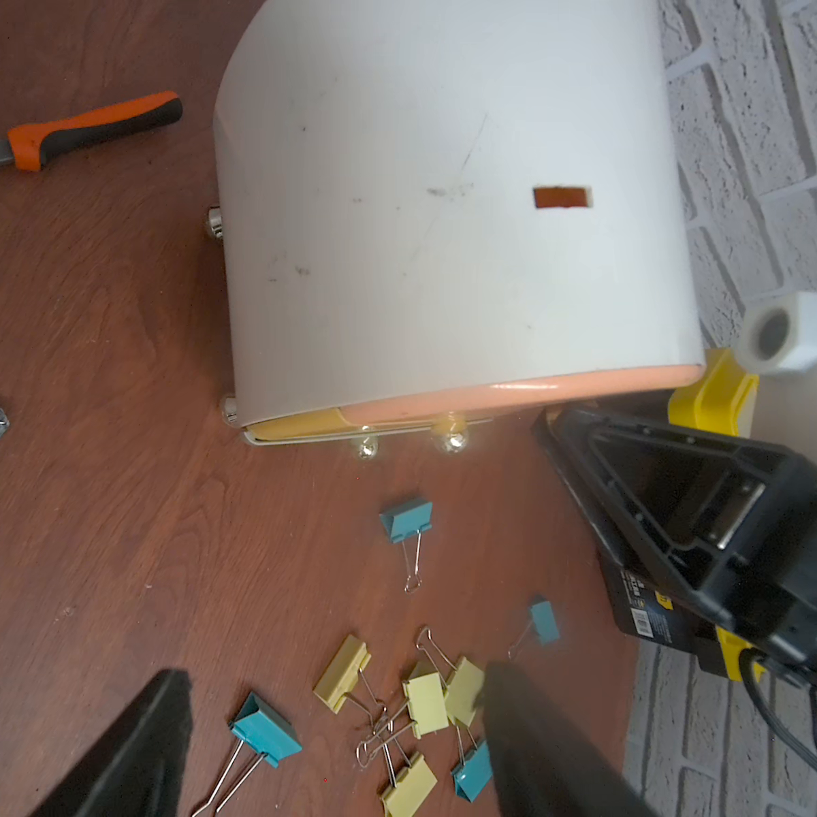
Is the teal clip @ 258,727 less than 4.5 in from where the fingers end?
[a] Yes
[b] No
Answer: b
